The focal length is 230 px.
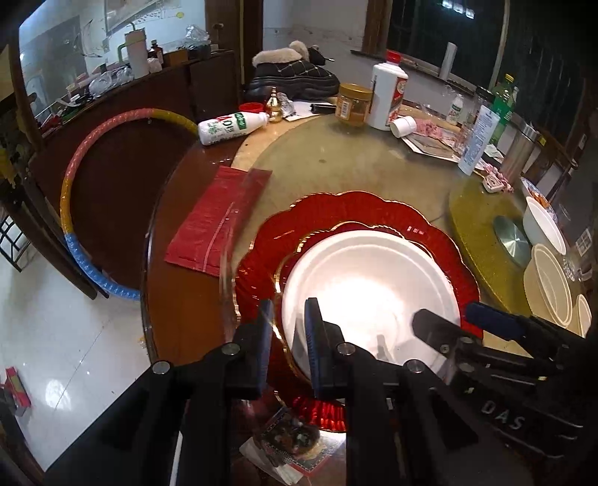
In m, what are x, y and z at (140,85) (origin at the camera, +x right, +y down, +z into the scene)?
(-0.653, -0.708, 0.676)

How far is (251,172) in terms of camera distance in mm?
319

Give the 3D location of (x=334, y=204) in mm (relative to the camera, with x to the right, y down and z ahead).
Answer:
(43, -38, 209)

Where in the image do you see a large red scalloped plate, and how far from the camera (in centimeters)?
[373, 213], 21.1 centimeters

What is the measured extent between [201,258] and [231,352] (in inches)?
7.46

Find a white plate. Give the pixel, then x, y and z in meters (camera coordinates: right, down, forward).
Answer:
(370, 284), at (0.057, 0.027, 0.151)

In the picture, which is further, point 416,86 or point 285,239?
point 416,86

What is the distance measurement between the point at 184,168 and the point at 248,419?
38.3 centimetres

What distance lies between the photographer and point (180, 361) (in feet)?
0.610

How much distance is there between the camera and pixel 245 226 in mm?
278

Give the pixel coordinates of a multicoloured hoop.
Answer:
(74, 209)

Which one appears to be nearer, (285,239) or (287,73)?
(285,239)

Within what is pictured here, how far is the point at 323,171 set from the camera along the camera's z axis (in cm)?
36.0

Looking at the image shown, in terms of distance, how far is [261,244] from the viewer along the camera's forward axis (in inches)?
6.86

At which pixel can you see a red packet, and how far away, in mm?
(220,217), 275 mm

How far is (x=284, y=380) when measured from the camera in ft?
0.364

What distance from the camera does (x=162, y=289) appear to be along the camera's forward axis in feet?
0.749

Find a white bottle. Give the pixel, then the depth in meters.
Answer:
(231, 125), 0.388 meters

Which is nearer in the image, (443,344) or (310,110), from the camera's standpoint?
(443,344)

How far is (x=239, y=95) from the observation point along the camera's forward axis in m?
1.308

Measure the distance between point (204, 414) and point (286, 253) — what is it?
14.4cm

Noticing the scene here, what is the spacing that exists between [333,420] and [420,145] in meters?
0.494
